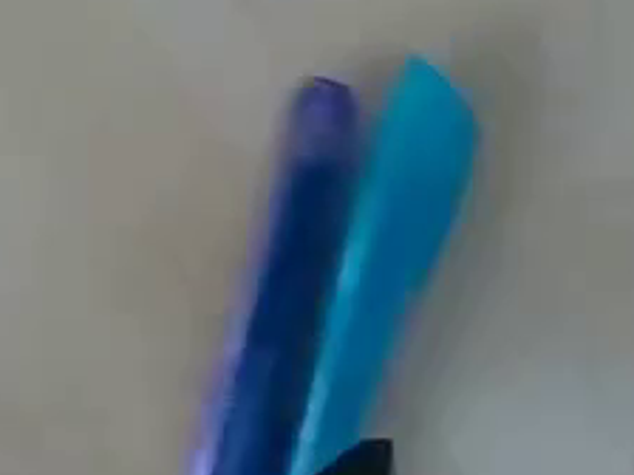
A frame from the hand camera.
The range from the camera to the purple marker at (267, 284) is 15.1 cm.
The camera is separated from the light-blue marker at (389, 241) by 14.5 cm.
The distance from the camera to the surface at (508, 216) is 15.1 cm.
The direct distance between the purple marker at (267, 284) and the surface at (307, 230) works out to 1.1 cm.
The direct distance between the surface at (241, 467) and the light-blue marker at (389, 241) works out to 4.5 cm.
